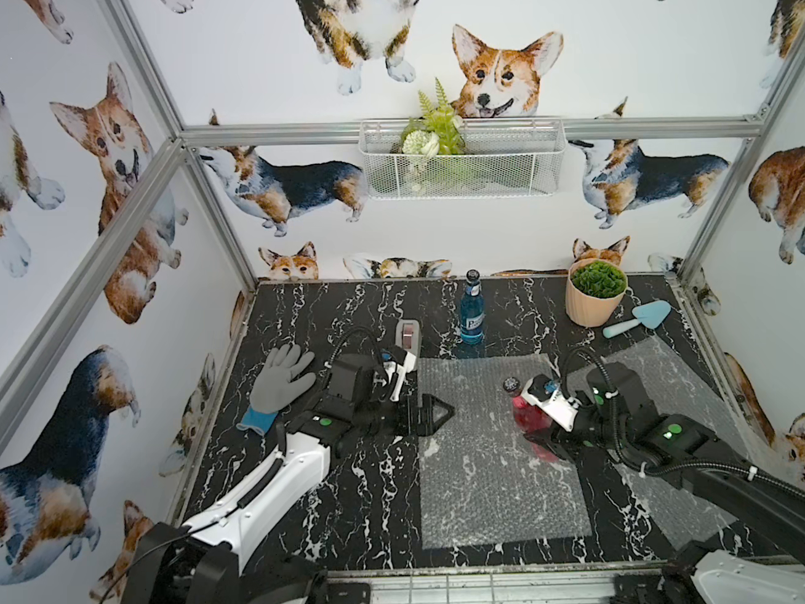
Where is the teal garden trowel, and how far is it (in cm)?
(652, 314), 115.7 cm
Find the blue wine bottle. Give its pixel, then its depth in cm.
(472, 304), 100.8 cm
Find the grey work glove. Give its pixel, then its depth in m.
(282, 378), 1.031 m
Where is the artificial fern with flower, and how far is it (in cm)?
(432, 144), 82.8 cm
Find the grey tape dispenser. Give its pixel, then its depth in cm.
(408, 334), 104.5 cm
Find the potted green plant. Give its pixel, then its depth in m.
(596, 288), 1.064 m
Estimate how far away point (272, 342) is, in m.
1.11
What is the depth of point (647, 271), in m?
1.29
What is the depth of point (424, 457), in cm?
92.1
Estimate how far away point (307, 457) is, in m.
0.56
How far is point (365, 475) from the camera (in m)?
0.90
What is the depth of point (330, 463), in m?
0.60
